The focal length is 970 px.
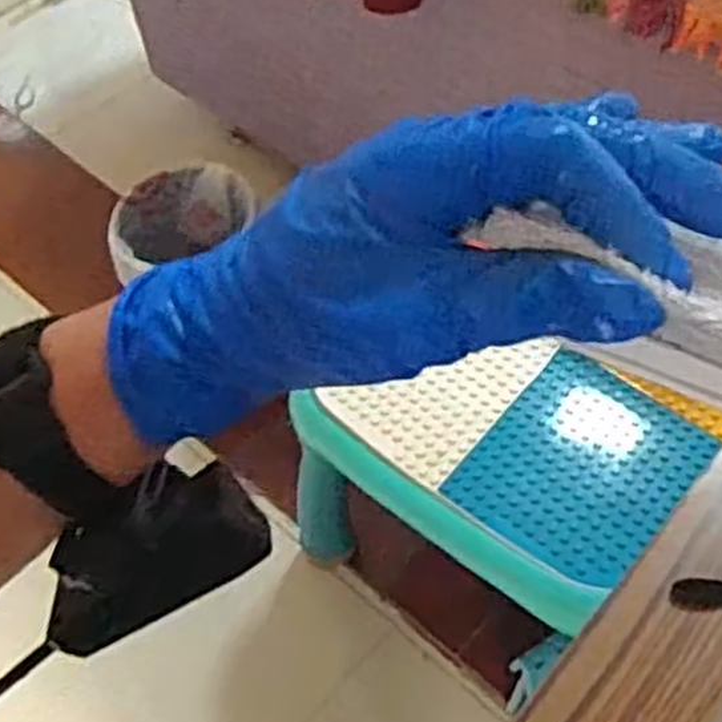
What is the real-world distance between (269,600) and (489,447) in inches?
21.33

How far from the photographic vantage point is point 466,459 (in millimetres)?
1028

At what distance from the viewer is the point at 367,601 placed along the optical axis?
4.739 feet

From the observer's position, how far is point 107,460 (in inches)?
11.76

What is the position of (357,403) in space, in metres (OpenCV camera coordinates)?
(-0.003, 0.047, 1.098)

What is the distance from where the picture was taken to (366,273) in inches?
9.66

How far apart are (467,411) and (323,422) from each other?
16.2 cm

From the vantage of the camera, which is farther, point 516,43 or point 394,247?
point 516,43

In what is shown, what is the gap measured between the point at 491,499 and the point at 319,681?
20.56 inches

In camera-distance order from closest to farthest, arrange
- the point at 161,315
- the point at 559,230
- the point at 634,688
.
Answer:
the point at 559,230, the point at 161,315, the point at 634,688

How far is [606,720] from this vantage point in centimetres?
65.3

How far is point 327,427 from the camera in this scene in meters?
1.09

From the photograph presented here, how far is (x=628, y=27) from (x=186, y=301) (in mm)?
887

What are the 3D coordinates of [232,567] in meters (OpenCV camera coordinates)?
(-0.041, 0.066, 0.318)

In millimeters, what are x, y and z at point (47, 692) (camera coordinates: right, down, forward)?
(-418, 442, 1354)

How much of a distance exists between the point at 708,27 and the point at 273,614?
3.201 ft

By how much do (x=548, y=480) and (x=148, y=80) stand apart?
4.903 feet

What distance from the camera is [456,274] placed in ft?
0.80

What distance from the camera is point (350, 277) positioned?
246mm

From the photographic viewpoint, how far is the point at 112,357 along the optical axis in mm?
280

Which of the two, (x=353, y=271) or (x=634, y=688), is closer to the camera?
(x=353, y=271)

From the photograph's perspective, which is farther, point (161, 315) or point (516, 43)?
point (516, 43)

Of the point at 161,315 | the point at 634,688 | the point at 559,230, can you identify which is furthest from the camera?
the point at 634,688
